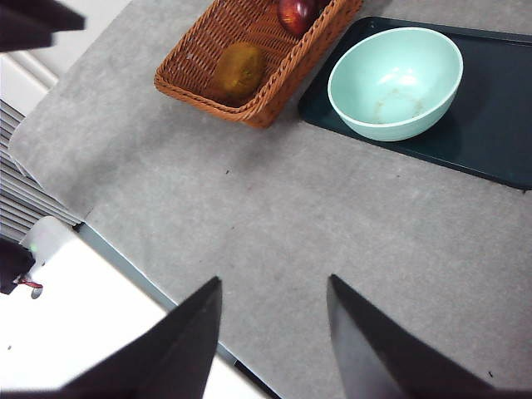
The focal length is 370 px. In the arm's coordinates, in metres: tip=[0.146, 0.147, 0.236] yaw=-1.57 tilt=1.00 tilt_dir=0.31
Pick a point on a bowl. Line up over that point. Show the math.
Bowl: at (396, 83)
Where the gripper would land: (390, 375)
Gap right in the picture ≈ 0.052 m
Gap up in the picture ≈ 0.280 m
Picture right, in the arm's axes = (cos(yaw), sin(yaw)) = (cos(-1.57), sin(-1.57)) = (0.001, -1.000)
Picture up, in the arm's axes = (-sin(yaw), cos(yaw)) = (1.000, 0.001)
Move = gap right × picture right + gap up × picture up = 0.052 × (0.001, -1.000) + 0.280 × (1.000, 0.001) = (0.280, -0.052) m
Goal = tip + move = (0.146, 0.147) + (0.280, -0.052) = (0.426, 0.095) m
Length of the move = √(0.280² + (-0.052)²) = 0.285 m
Already lined up (within 0.02 m)? 0.285 ≥ 0.02, so no
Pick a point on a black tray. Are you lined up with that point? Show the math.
Black tray: at (499, 133)
Where the gripper would land: (390, 375)
Gap right in the picture ≈ 0.128 m
Gap up in the picture ≈ 0.194 m
Picture right, in the arm's axes = (cos(yaw), sin(yaw)) = (cos(-1.57), sin(-1.57)) = (0.001, -1.000)
Picture up, in the arm's axes = (-sin(yaw), cos(yaw)) = (1.000, 0.001)
Move = gap right × picture right + gap up × picture up = 0.128 × (0.001, -1.000) + 0.194 × (1.000, 0.001) = (0.194, -0.128) m
Goal = tip + move = (0.146, 0.147) + (0.194, -0.128) = (0.340, 0.019) m
Length of the move = √(0.194² + (-0.128)²) = 0.232 m
Lined up (within 0.02 m)? 0.232 ≥ 0.02, so no
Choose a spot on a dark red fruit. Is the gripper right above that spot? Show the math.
Dark red fruit: at (296, 12)
Where the gripper would land: (390, 375)
Gap right in the picture ≈ -0.037 m
Gap up in the picture ≈ 0.381 m
Picture right, in the arm's axes = (cos(yaw), sin(yaw)) = (cos(-1.57), sin(-1.57)) = (0.001, -1.000)
Picture up, in the arm's axes = (-sin(yaw), cos(yaw)) = (1.000, 0.001)
Move = gap right × picture right + gap up × picture up = -0.037 × (0.001, -1.000) + 0.381 × (1.000, 0.001) = (0.381, 0.037) m
Goal = tip + move = (0.146, 0.147) + (0.381, 0.037) = (0.527, 0.184) m
Length of the move = √(0.381² + 0.037²) = 0.383 m
Lined up (within 0.02 m)? 0.383 ≥ 0.02, so no
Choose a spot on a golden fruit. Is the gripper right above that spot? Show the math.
Golden fruit: at (239, 71)
Where the gripper would land: (390, 375)
Gap right in the picture ≈ -0.114 m
Gap up in the picture ≈ 0.327 m
Picture right, in the arm's axes = (cos(yaw), sin(yaw)) = (cos(-1.57), sin(-1.57)) = (0.001, -1.000)
Picture up, in the arm's axes = (-sin(yaw), cos(yaw)) = (1.000, 0.001)
Move = gap right × picture right + gap up × picture up = -0.114 × (0.001, -1.000) + 0.327 × (1.000, 0.001) = (0.327, 0.114) m
Goal = tip + move = (0.146, 0.147) + (0.327, 0.114) = (0.473, 0.261) m
Length of the move = √(0.327² + 0.114²) = 0.346 m
Lined up (within 0.02 m)? 0.346 ≥ 0.02, so no
